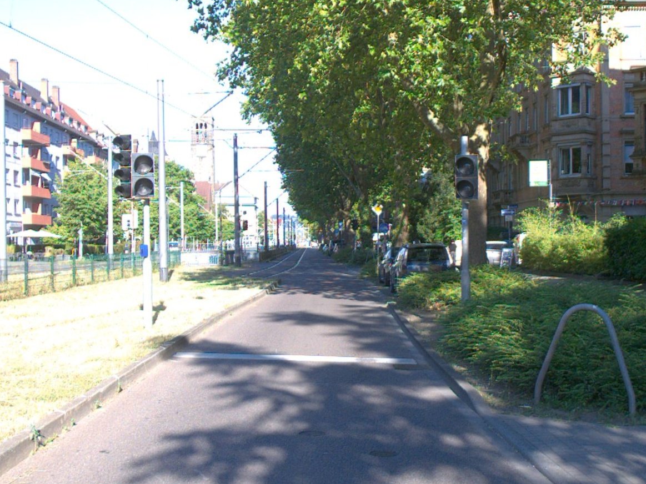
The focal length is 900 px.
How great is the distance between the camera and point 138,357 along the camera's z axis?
1046 cm

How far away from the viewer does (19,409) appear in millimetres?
7565

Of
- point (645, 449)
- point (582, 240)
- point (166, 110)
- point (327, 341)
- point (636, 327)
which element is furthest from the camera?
point (166, 110)

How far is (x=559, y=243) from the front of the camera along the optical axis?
3426cm

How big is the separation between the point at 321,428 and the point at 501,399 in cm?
230

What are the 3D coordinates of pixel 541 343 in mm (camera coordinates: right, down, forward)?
(2247, 998, 9194)

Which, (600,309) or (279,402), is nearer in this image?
(279,402)

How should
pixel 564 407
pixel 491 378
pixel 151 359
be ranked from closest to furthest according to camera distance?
1. pixel 564 407
2. pixel 491 378
3. pixel 151 359

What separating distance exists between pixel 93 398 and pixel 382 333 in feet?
24.2

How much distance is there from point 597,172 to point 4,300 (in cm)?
4208

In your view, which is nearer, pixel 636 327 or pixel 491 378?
pixel 636 327

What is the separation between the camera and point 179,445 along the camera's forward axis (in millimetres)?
6793

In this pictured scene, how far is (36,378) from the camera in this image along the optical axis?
959 centimetres

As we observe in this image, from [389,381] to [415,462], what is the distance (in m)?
3.71

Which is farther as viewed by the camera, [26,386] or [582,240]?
[582,240]

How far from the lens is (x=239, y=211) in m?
54.9

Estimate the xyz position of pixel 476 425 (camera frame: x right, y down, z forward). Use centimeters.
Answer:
(132, 151, 772)

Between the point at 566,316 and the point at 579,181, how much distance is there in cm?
4712

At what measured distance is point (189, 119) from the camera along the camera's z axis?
35.1m

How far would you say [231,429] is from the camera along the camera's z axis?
7.37 meters

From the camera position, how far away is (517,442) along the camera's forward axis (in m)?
7.04

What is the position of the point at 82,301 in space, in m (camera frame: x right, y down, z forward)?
(-5.90, 1.38, 22.03)

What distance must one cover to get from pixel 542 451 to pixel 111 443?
10.6ft
